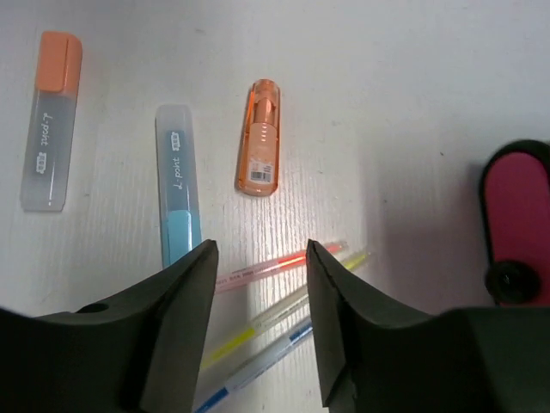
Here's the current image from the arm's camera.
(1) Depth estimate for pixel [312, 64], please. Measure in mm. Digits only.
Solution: 264
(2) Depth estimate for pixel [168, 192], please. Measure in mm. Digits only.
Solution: 212
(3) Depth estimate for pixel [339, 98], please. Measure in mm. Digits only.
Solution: 262
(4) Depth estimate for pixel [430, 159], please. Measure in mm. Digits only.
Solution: 268
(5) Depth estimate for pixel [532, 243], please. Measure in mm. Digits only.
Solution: 221
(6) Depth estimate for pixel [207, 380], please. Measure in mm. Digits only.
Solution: 207
